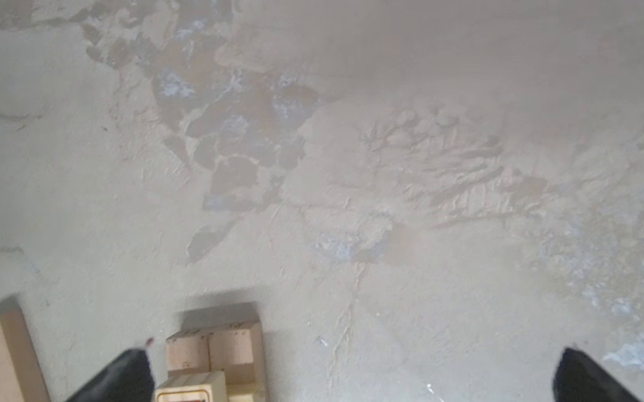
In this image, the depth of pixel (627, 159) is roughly 196 millimeters.
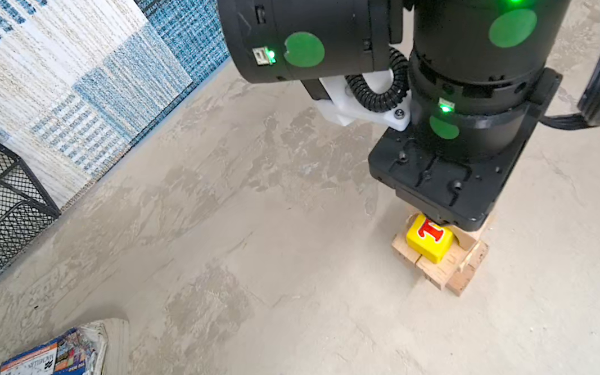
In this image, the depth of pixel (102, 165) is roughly 580 millimeters.
